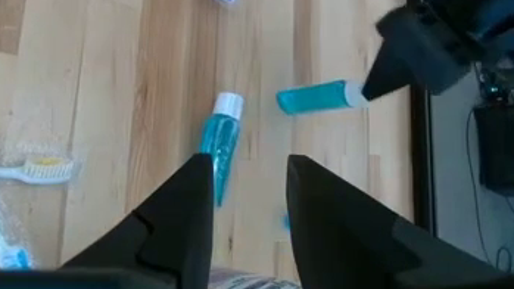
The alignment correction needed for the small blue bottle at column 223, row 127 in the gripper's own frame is 4 millimeters right and 105 millimeters down.
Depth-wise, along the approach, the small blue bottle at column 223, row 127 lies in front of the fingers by 252 millimeters.
